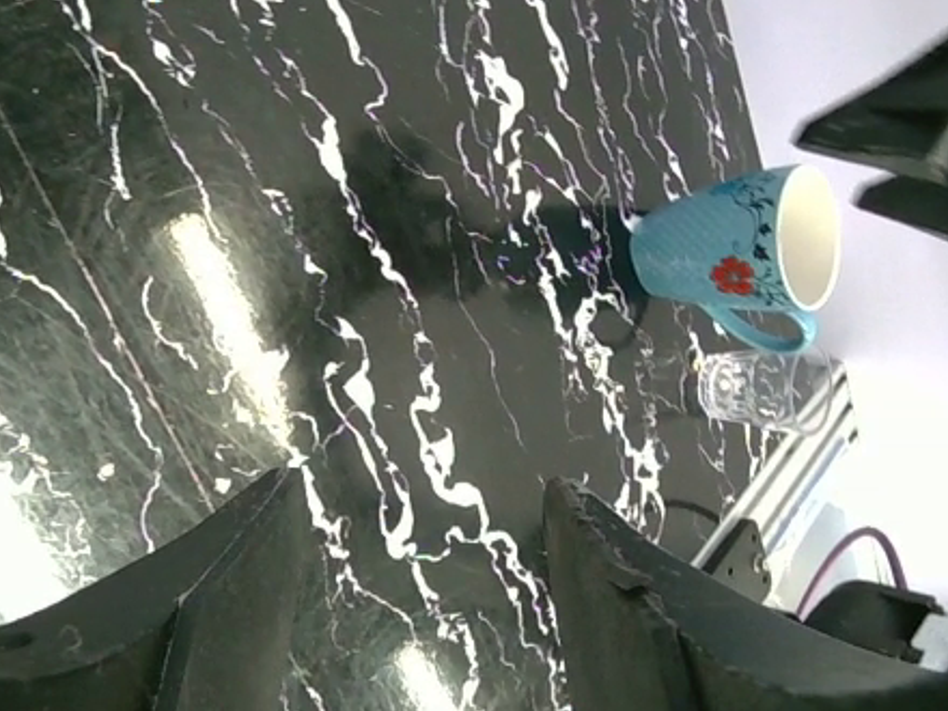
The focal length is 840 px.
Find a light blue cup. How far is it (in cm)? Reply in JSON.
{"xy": [748, 242], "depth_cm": 46.0}
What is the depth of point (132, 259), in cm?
31.8
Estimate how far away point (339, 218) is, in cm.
38.3
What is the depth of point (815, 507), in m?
0.72
